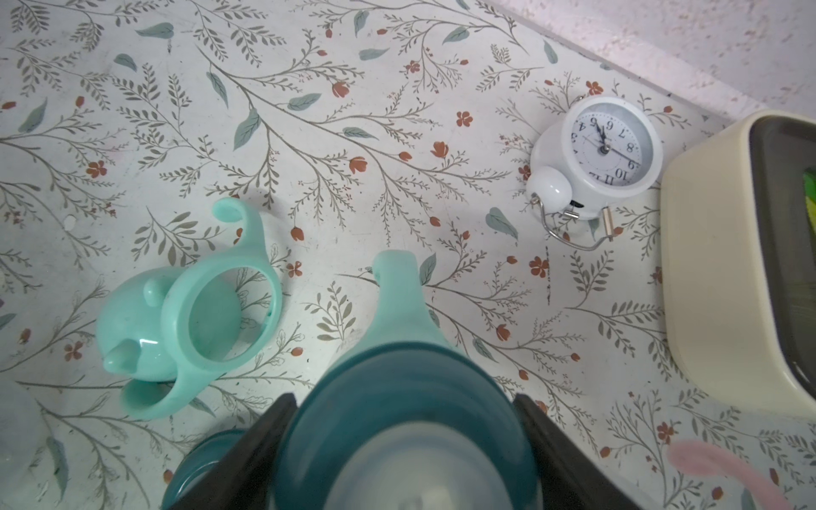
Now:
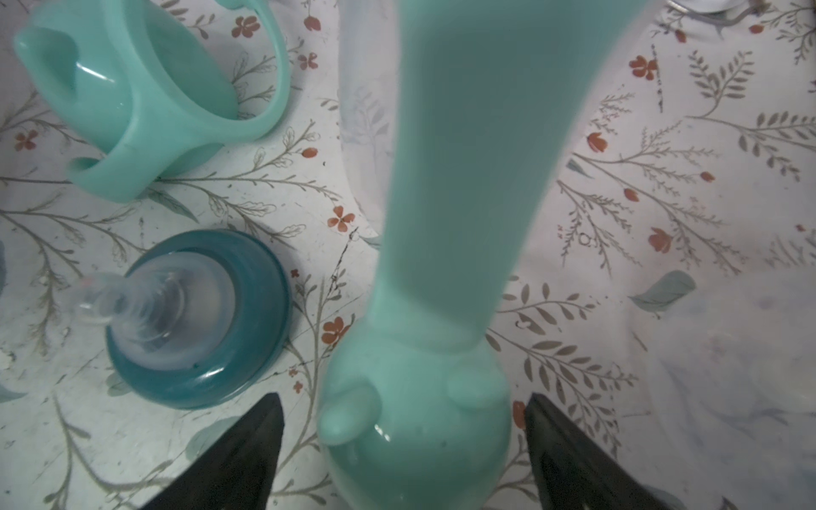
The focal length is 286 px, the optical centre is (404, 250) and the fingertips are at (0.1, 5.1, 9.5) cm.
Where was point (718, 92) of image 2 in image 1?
[588, 286]
